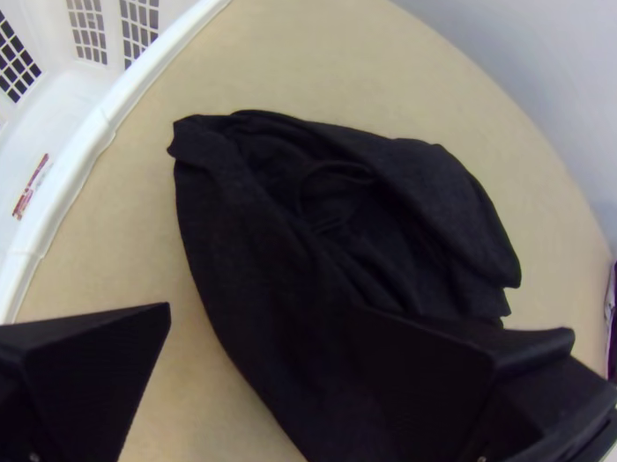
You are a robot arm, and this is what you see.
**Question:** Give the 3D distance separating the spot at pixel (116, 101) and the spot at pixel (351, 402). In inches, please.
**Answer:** I get 9.7 inches.

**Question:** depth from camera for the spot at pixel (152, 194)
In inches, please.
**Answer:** Roughly 7.0 inches from the viewpoint.

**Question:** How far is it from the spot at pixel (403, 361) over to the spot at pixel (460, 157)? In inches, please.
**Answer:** Best guess: 10.4 inches.

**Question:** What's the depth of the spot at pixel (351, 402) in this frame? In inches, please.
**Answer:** Depth: 6.1 inches.

